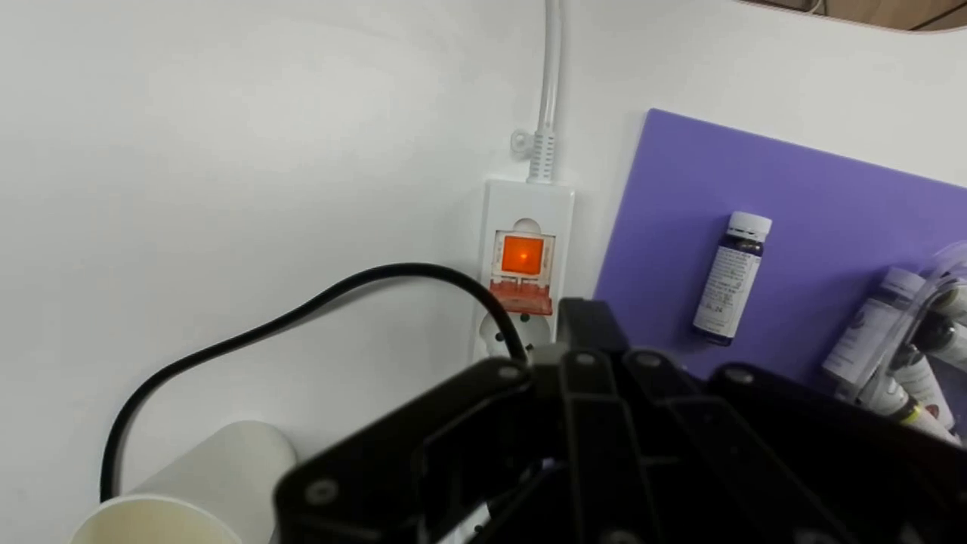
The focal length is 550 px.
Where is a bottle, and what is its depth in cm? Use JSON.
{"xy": [736, 261], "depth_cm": 32.0}
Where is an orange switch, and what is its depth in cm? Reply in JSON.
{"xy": [522, 248], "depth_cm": 30.5}
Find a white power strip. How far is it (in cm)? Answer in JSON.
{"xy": [529, 208], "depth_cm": 29.9}
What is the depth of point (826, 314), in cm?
34.7
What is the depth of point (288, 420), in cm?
36.2
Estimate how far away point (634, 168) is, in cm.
33.3
